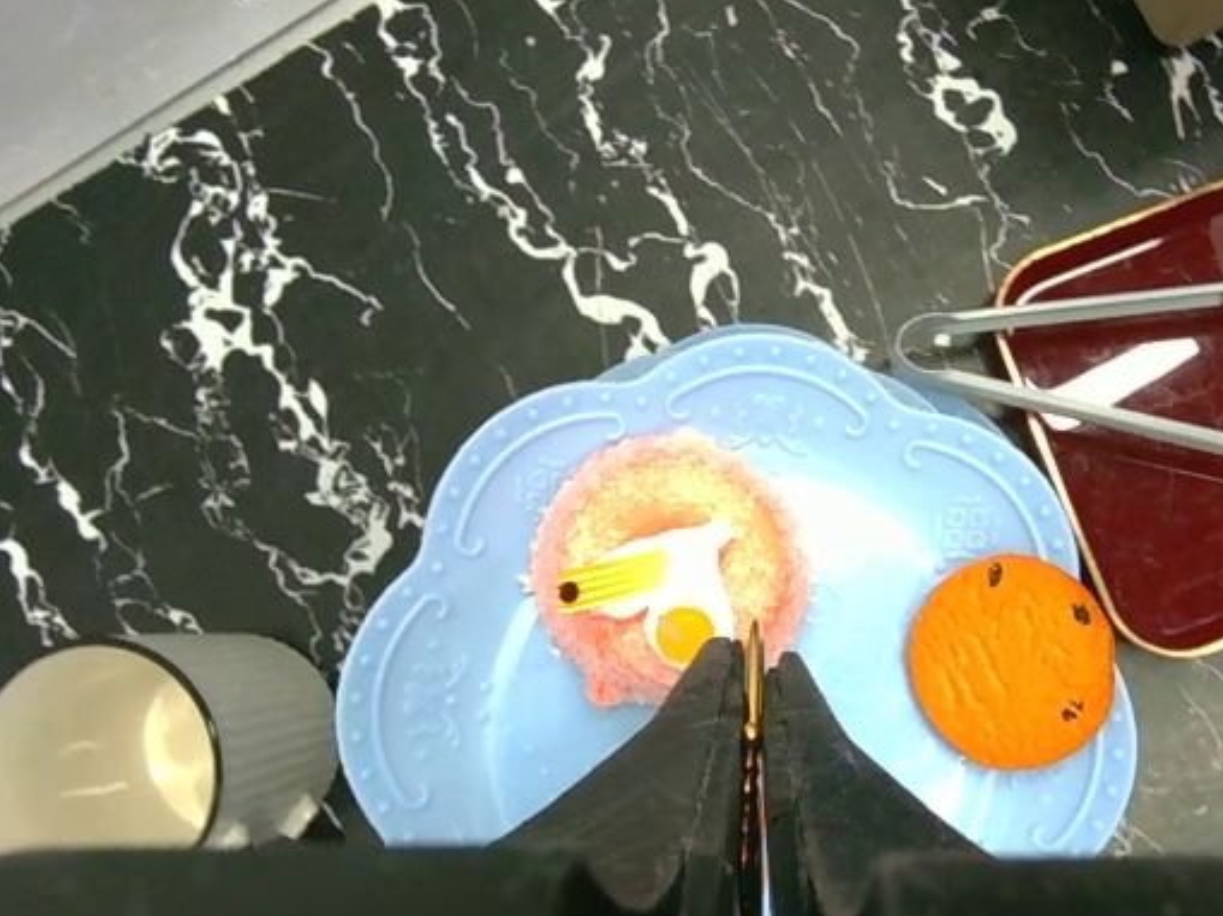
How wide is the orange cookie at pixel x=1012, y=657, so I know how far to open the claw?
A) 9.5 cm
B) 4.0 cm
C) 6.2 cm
B
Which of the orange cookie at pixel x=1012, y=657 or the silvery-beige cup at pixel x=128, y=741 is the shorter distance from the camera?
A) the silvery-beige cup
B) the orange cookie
B
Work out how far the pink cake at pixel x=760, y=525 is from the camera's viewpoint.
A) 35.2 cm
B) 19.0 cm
B
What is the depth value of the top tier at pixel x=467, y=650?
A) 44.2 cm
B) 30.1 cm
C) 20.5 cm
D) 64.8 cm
C
